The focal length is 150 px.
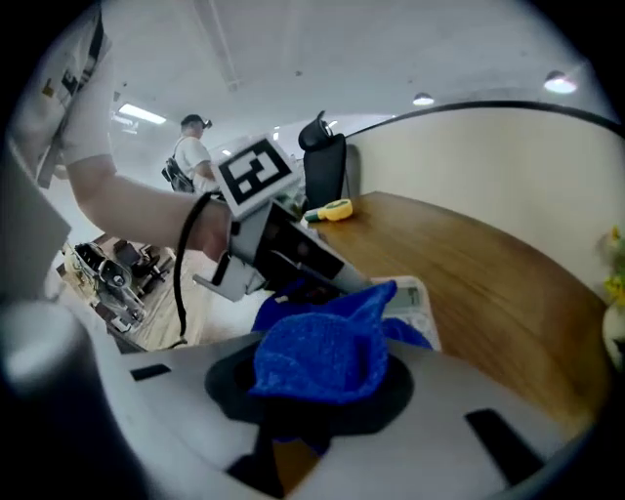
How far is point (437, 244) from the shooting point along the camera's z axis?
0.22m

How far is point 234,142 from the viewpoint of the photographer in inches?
119.82

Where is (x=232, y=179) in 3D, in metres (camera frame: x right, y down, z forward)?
(-0.064, -0.059, 0.101)

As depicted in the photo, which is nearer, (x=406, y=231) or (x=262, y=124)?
(x=406, y=231)

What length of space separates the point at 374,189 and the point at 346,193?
0.29m

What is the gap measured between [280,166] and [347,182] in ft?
2.67

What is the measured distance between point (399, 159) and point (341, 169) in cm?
26.3

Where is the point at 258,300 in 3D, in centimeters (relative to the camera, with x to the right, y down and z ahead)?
(-8.7, 7.4, 21.8)

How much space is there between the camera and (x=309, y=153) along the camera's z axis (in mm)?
847

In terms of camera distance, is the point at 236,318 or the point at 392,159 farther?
the point at 392,159

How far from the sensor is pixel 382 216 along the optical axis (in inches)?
14.34

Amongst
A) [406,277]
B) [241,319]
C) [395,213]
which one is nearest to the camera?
[406,277]

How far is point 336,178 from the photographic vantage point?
0.64 m

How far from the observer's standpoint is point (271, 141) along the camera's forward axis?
0.10m

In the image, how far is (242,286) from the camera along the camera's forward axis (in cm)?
14.2

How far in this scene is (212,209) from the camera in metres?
0.13

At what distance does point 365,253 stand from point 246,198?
0.700 ft
